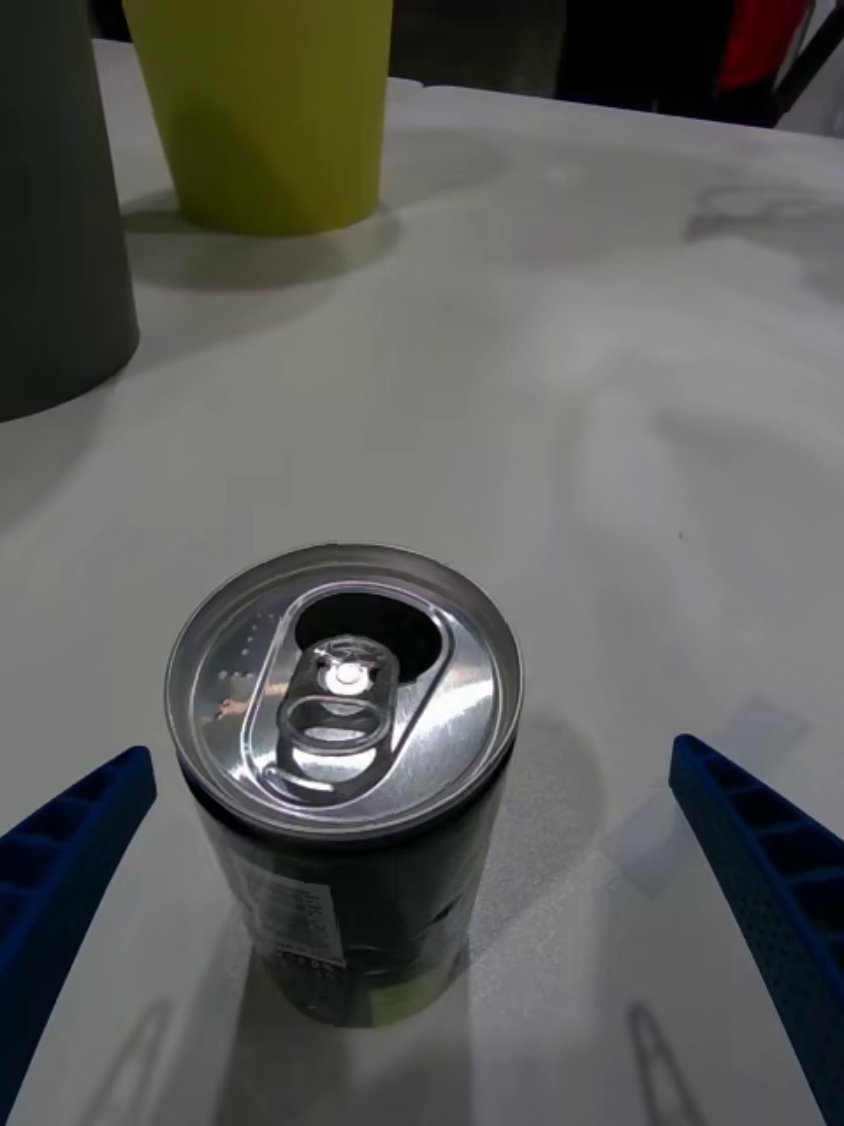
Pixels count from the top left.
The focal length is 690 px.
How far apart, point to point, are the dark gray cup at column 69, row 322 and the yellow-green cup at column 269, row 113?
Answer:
22.3 centimetres
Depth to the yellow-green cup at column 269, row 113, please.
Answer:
44.1 centimetres
